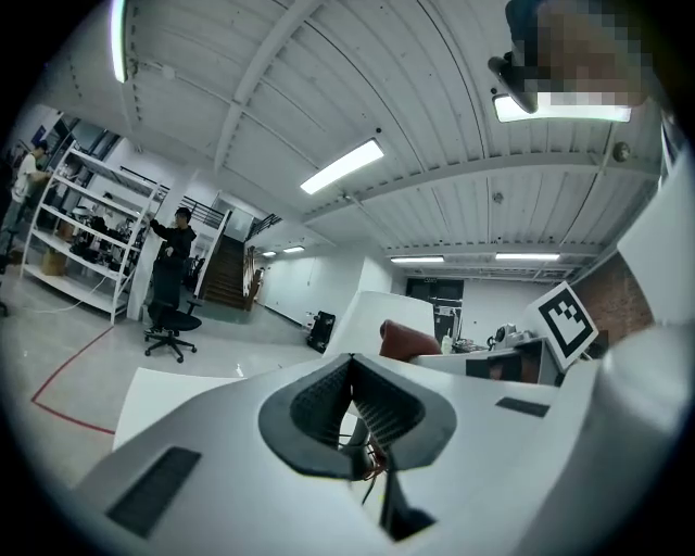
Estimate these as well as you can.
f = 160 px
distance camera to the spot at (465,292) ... 4.00 m
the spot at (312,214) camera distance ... 3.21 m
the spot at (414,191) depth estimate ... 2.11 m
